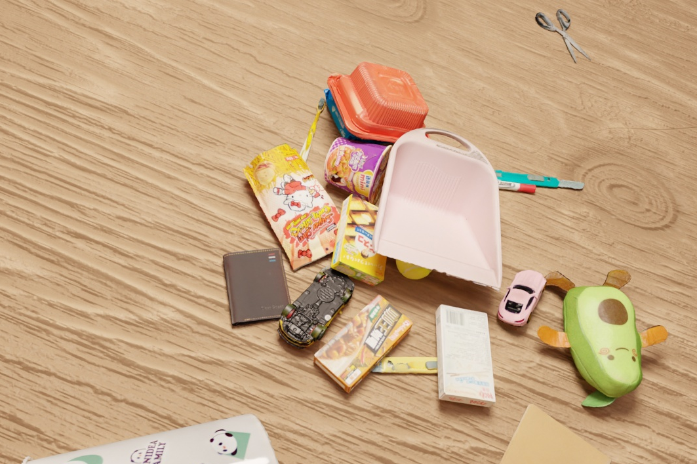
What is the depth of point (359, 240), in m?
0.997
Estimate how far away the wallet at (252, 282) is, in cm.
95.9
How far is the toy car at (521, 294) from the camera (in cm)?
102.3
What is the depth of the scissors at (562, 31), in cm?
145.5
